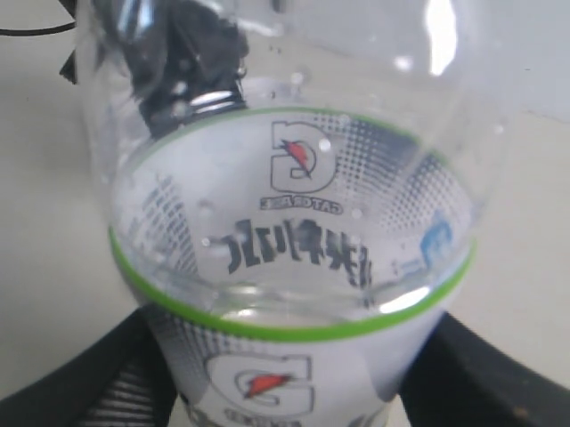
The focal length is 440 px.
Prompt: How far into the scene is pixel (109, 348), counting from the camera?
1. 8.1 cm
2. 17.7 cm
Response: 1. 8.1 cm

Prompt: Give the 3D distance separating pixel (502, 157) and pixel (264, 374).
1. 36.9 cm
2. 19.9 cm
Response: 1. 36.9 cm

Prompt: Give me the depth of pixel (264, 374).
1. 7.4 cm
2. 12.7 cm
Response: 1. 7.4 cm

